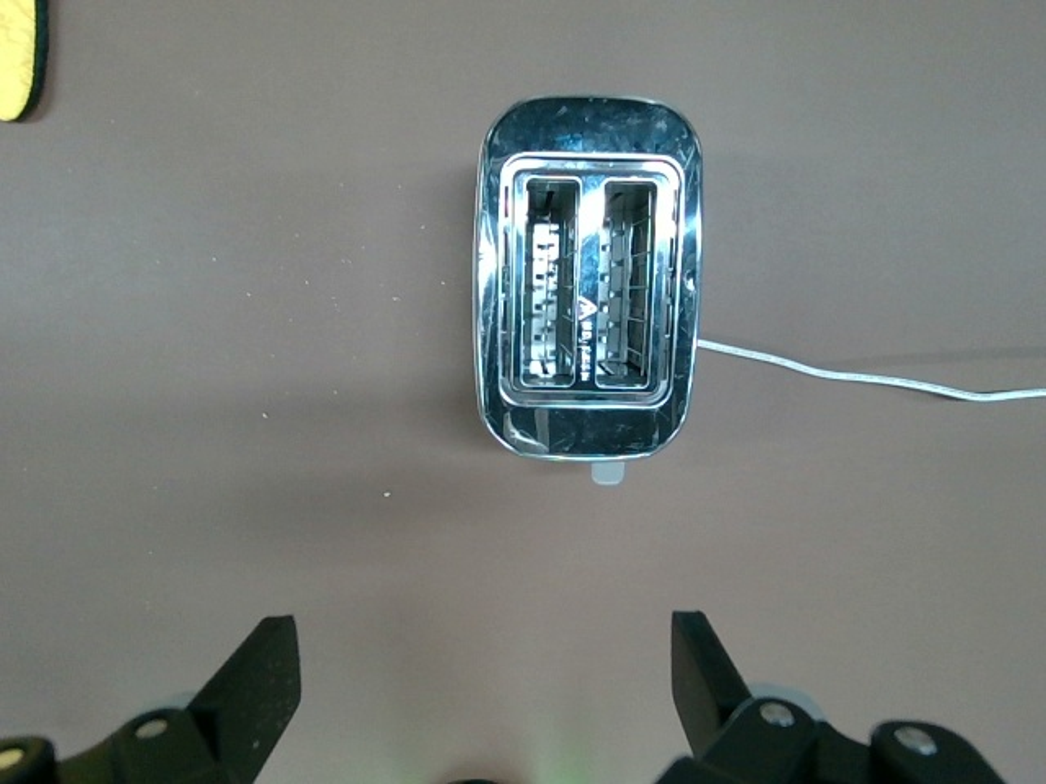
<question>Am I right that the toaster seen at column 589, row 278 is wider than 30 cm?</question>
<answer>no</answer>
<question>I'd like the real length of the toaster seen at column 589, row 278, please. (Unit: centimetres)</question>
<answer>about 24 cm</answer>
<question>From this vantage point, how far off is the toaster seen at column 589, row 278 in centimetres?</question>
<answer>about 43 cm</answer>
